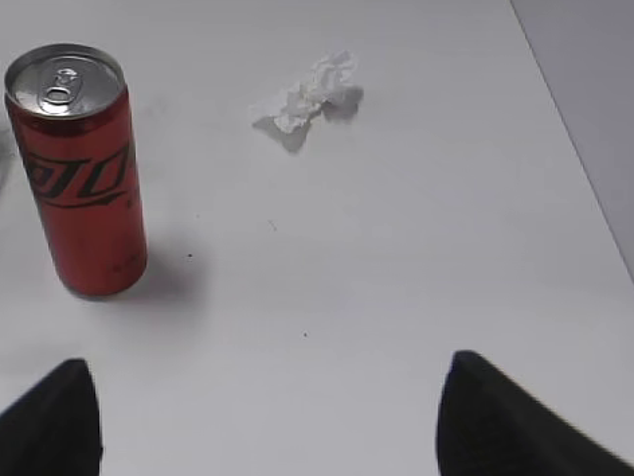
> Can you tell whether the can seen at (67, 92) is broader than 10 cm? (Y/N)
N
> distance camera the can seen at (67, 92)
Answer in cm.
29.6 cm
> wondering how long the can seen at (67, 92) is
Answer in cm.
14.0 cm
